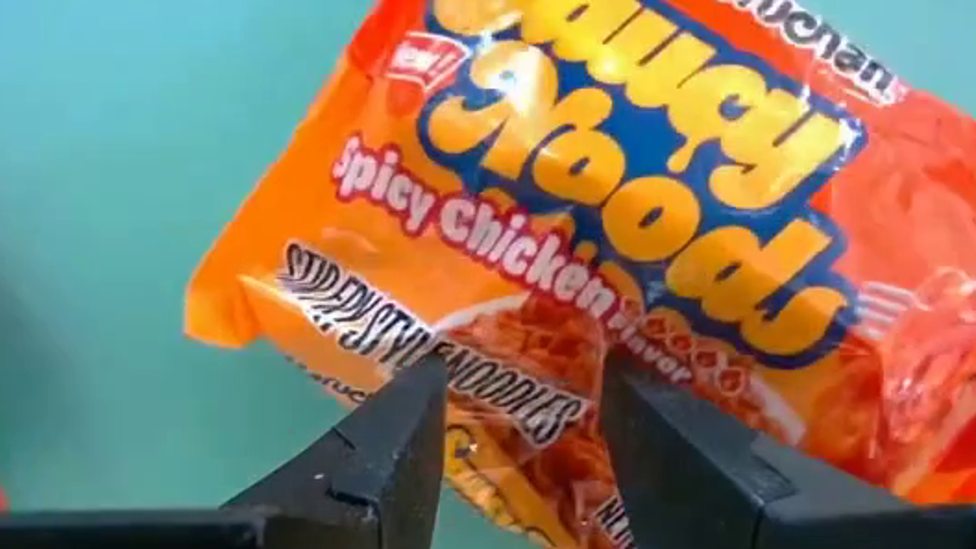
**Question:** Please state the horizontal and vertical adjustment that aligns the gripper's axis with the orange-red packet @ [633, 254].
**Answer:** right 1.4cm; up 2.7cm

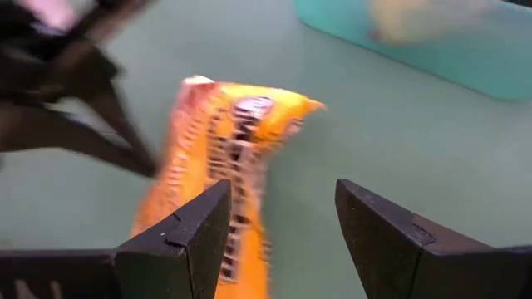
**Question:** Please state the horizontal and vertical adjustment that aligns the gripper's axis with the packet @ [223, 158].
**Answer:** left 3.1cm; up 0.4cm

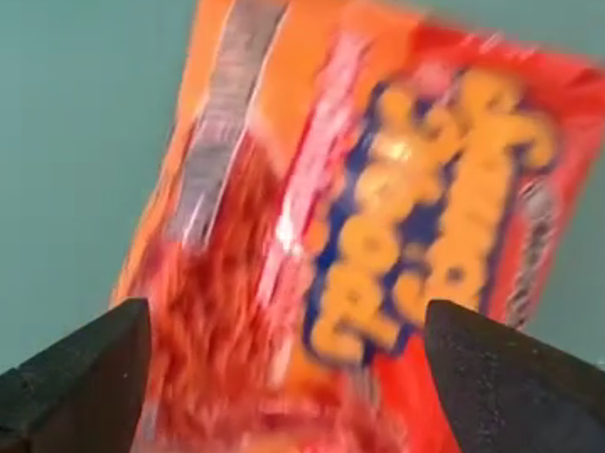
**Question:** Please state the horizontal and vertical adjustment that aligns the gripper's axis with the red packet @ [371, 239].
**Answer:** right 2.4cm; up 0.4cm

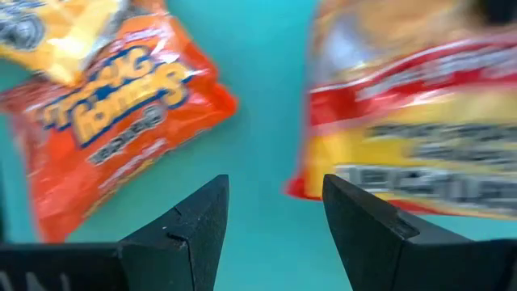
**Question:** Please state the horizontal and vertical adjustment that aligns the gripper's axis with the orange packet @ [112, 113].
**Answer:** left 9.1cm; up 2.1cm

